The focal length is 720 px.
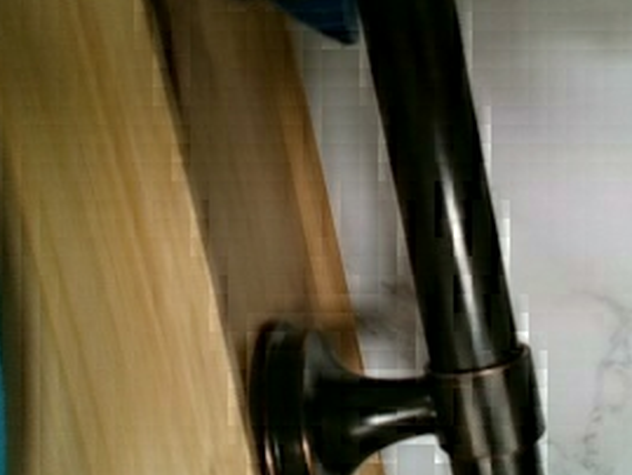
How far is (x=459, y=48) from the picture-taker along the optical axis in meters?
0.155

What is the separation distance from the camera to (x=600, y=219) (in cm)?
23.5

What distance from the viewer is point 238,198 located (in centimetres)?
16.4

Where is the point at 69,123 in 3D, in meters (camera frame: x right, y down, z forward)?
(-0.040, -0.019, 0.124)

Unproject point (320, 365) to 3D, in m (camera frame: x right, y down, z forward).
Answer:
(0.001, 0.030, 0.172)

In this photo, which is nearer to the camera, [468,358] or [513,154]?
[468,358]

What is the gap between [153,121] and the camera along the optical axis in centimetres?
12.2

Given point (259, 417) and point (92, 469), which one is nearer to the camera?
point (92, 469)

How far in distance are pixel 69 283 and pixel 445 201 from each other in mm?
75

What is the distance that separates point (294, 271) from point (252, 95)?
0.049 meters

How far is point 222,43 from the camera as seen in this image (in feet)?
0.555

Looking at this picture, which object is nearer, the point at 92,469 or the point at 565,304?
the point at 92,469

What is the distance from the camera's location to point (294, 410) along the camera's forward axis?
0.156 meters

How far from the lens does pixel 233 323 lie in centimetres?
14.6

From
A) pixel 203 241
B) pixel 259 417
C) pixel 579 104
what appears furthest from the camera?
pixel 579 104

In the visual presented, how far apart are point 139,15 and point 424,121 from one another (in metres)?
0.061

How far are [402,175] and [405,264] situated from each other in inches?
3.66

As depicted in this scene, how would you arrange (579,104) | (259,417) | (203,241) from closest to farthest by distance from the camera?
(203,241)
(259,417)
(579,104)

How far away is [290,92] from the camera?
0.231 meters

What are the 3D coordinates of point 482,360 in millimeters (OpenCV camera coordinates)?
(37, 27, 157)

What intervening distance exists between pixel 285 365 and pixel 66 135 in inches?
2.66

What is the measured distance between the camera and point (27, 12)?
12.3 cm
